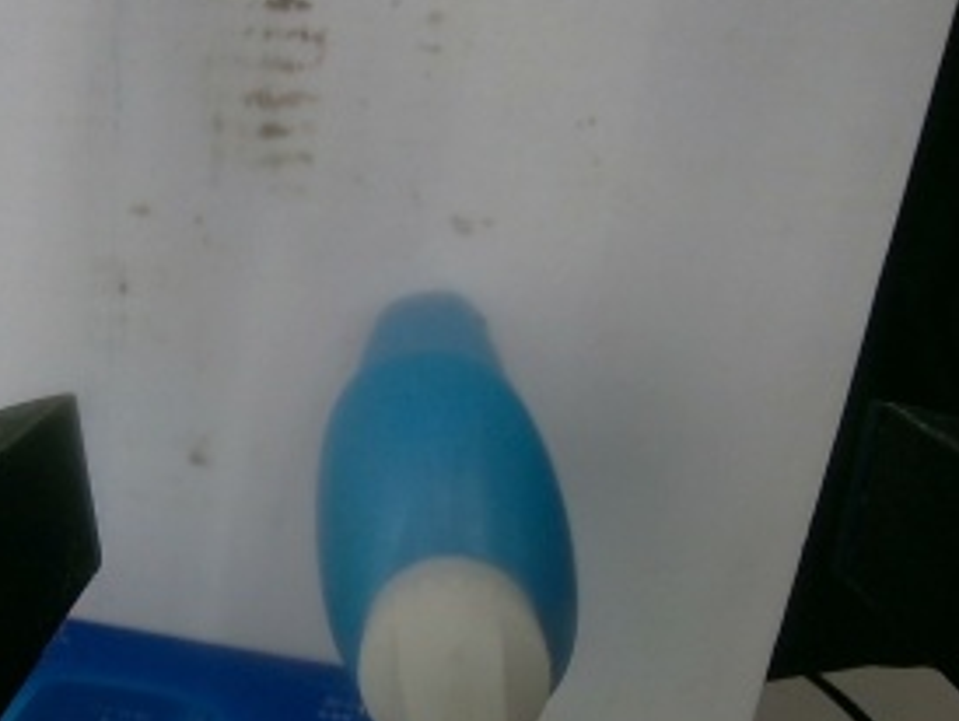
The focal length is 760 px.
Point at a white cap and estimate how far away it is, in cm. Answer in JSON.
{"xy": [453, 659], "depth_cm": 12.7}
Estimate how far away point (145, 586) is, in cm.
33.3
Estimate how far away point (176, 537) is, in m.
0.327
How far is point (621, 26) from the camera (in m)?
0.275
